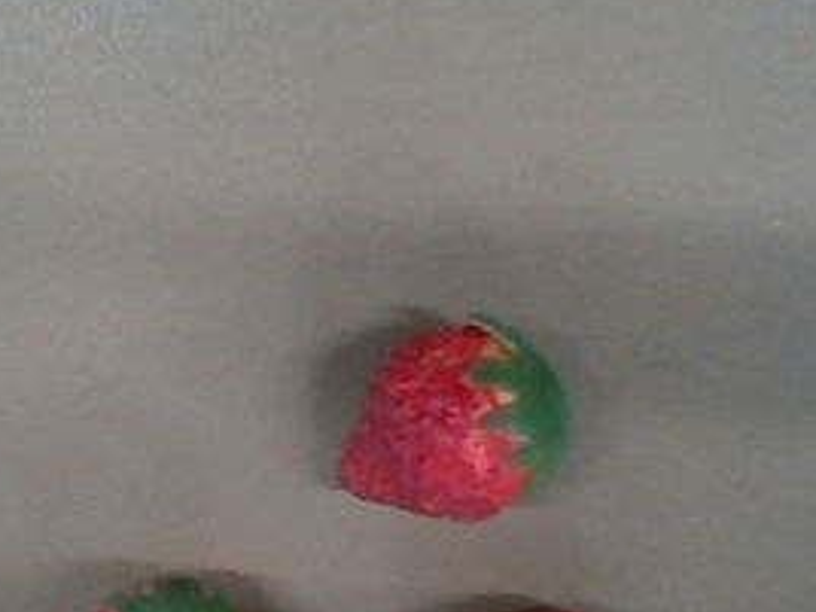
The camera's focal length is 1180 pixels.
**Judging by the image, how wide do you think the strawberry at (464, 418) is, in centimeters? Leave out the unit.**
3.1

